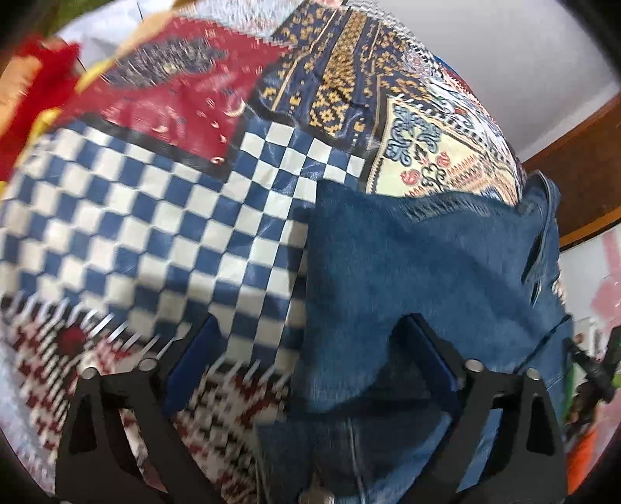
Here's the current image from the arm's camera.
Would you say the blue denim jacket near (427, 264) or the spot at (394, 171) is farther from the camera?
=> The farther one is the spot at (394, 171).
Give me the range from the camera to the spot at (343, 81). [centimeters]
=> Somewhere near 14.8 centimetres.
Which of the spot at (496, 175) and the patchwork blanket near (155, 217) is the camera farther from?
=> The farther one is the spot at (496, 175).
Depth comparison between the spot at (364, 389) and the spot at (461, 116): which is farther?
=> The spot at (461, 116), I'd say.
